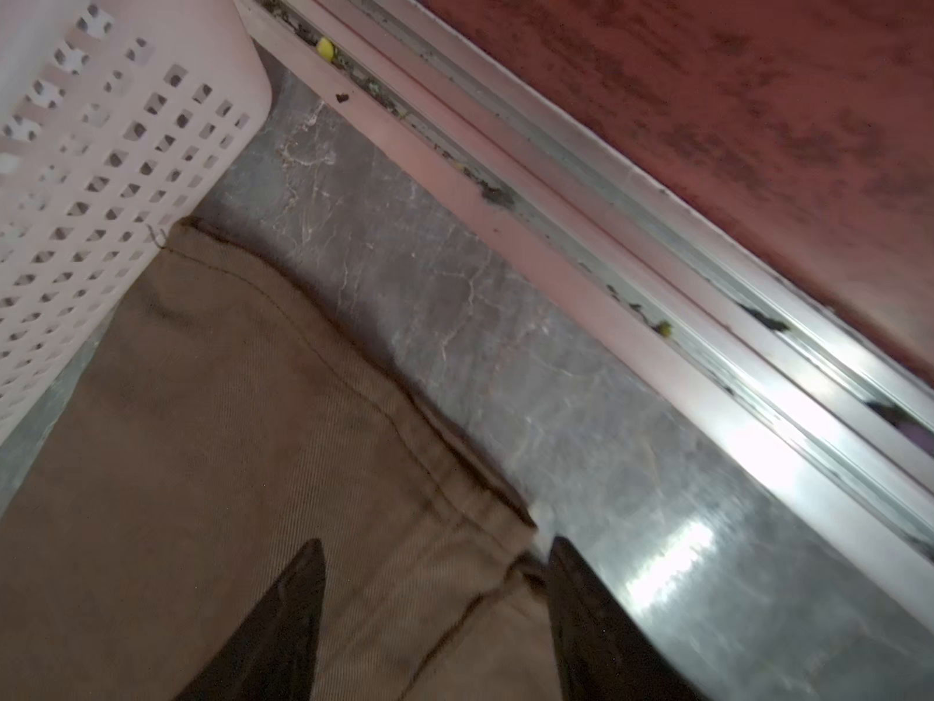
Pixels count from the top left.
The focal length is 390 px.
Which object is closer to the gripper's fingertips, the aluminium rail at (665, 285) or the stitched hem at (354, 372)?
the stitched hem
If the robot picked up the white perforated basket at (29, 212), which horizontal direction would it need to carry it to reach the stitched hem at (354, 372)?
right
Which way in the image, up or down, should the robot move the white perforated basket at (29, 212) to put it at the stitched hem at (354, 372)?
down
